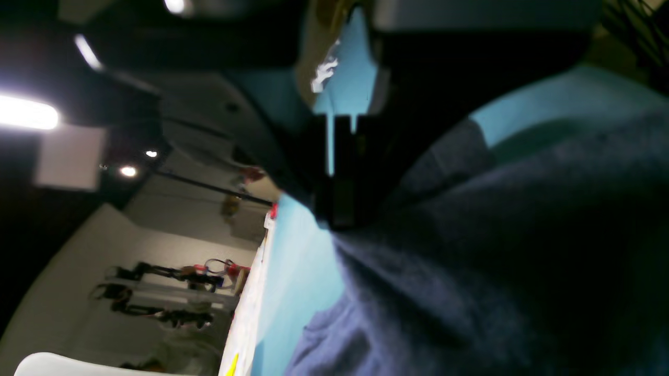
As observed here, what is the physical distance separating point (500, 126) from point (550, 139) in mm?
26

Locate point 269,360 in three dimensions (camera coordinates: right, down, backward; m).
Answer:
(-0.104, 0.278, -0.460)

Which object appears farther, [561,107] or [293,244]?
[293,244]

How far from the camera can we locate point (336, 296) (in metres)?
0.285

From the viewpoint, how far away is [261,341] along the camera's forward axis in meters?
0.582

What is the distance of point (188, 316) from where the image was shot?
1569 millimetres

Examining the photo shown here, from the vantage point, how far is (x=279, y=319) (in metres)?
0.490

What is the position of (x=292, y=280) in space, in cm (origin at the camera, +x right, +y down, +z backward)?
(-7.1, 15.7, -47.8)

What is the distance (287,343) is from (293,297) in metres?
0.061

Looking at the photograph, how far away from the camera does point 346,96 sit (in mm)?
495

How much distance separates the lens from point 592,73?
0.398ft

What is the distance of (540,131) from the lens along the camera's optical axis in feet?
0.431

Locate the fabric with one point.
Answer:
(496, 250)

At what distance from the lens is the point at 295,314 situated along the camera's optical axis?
407mm

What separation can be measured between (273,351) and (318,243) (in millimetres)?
218
